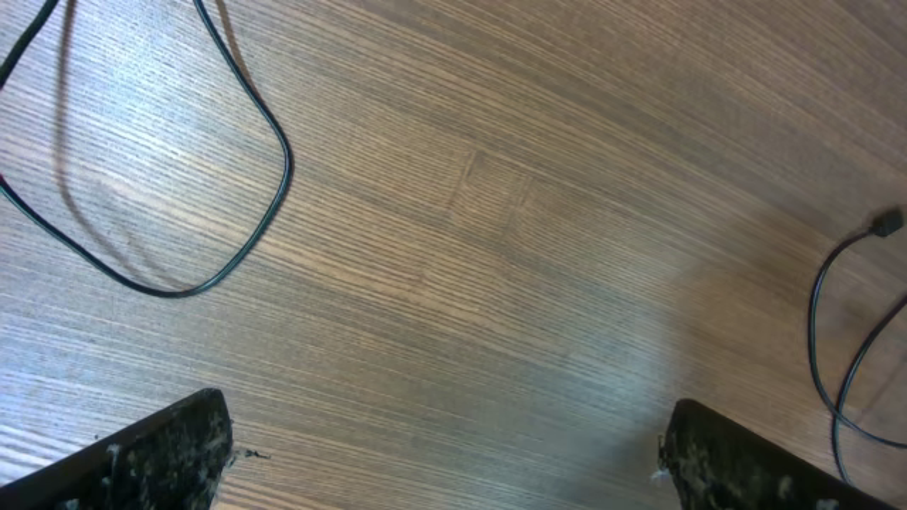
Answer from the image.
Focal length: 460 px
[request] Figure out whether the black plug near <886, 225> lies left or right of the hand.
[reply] Right.
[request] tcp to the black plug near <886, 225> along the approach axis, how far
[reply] 23.2 cm.
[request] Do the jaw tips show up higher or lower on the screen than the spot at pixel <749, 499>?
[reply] Higher.
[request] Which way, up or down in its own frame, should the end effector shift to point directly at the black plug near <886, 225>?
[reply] Down.
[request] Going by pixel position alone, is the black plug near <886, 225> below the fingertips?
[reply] No.
